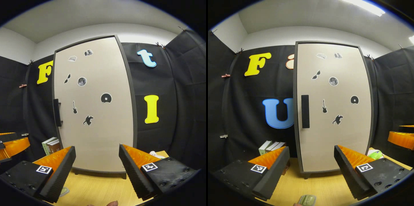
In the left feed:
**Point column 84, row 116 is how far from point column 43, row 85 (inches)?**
~26.2 inches.

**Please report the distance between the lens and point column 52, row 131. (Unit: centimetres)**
~72.4 centimetres.

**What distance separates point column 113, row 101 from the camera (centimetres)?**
~34.6 centimetres.

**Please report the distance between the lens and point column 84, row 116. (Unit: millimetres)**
~371 millimetres.

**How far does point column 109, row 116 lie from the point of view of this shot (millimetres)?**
~349 millimetres.

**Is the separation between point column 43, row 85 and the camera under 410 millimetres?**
No.

